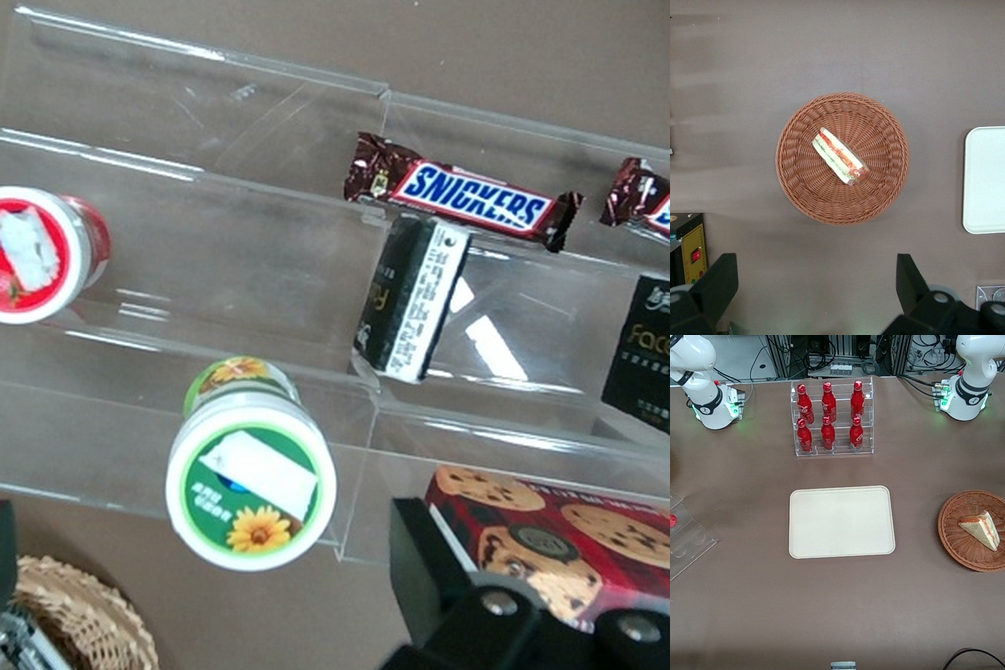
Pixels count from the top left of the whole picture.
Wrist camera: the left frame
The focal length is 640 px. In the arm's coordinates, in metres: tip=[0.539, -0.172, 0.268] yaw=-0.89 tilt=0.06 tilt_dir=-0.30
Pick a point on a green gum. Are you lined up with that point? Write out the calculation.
Green gum: at (253, 476)
Going straight down, the gripper lands at: (207, 438)
Gap right in the image ≈ 0.015 m
Gap up in the image ≈ -0.013 m
Image right, in the arm's axes = (cos(yaw), sin(yaw)) = (cos(-0.89), sin(-0.89)) = (0.629, -0.777)
Image up, in the arm's axes = (-sin(yaw), cos(yaw)) = (0.777, 0.629)
Move = gap right × image right + gap up × image up = 0.015 × (0.629, -0.777) + (-0.013) × (0.777, 0.629) = (-0.001, -0.020) m
Target = tip + move = (0.539, -0.172) + (-0.001, -0.020) = (0.538, -0.192) m
Distance to move = √((-0.001)² + (-0.020)²) = 0.02002 m
Lined up (within 0.02 m)? 0.02002 ≥ 0.02, so no
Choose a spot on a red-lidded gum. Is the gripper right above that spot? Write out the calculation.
Red-lidded gum: at (24, 254)
Going straight down, the gripper lands at: (207, 438)
Gap right in the image ≈ -0.071 m
Gap up in the image ≈ 0.059 m
Image right, in the arm's axes = (cos(yaw), sin(yaw)) = (cos(-0.89), sin(-0.89)) = (0.629, -0.777)
Image up, in the arm's axes = (-sin(yaw), cos(yaw)) = (0.777, 0.629)
Move = gap right × image right + gap up × image up = -0.071 × (0.629, -0.777) + 0.059 × (0.777, 0.629) = (0.001, 0.092) m
Target = tip + move = (0.539, -0.172) + (0.001, 0.092) = (0.540, -0.080) m
Distance to move = √(0.001² + 0.092²) = 0.092 m
Lined up (within 0.02 m)? 0.092 ≥ 0.02, so no
